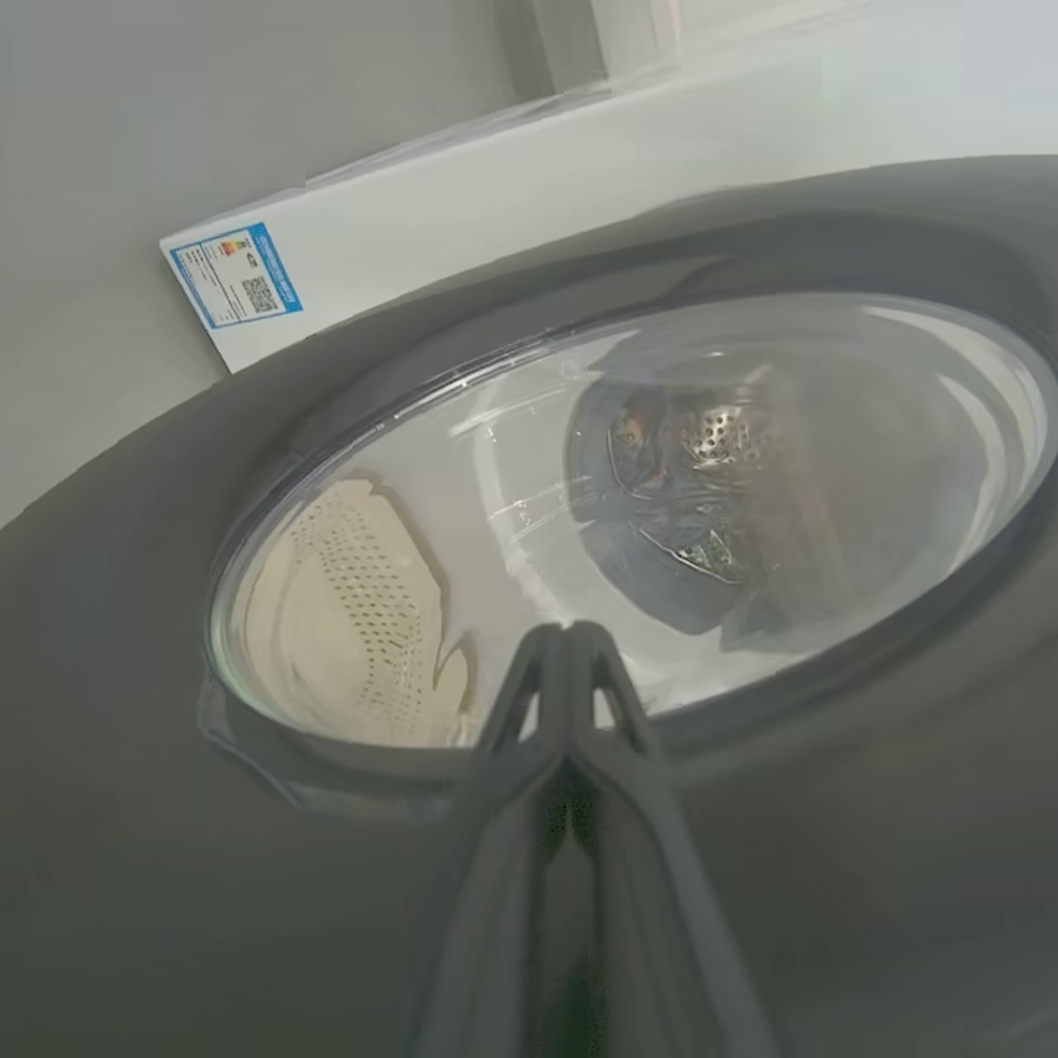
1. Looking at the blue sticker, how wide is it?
about 69 mm
